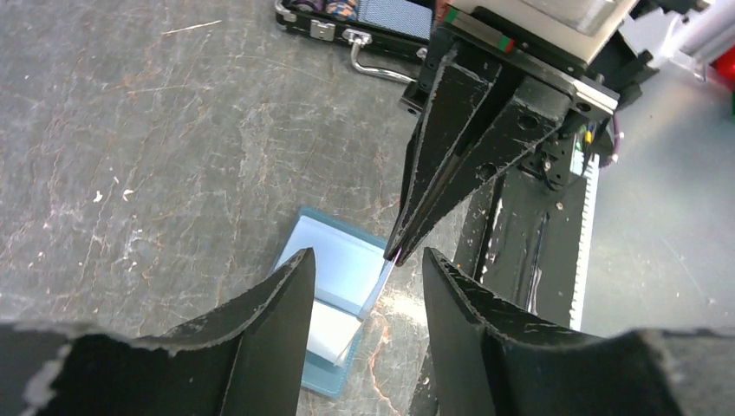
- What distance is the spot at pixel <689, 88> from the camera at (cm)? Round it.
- Approximately 63 cm
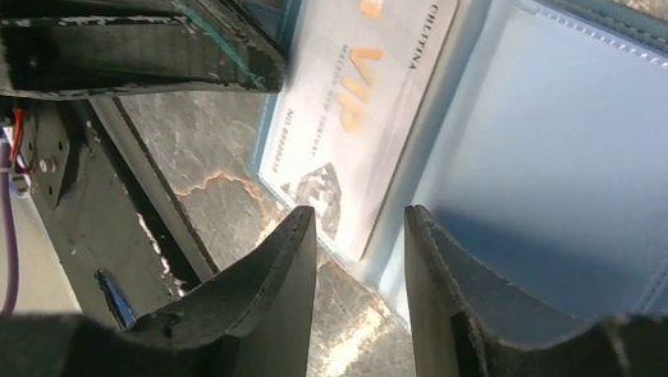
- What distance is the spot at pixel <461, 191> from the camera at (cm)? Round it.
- Approximately 14 cm
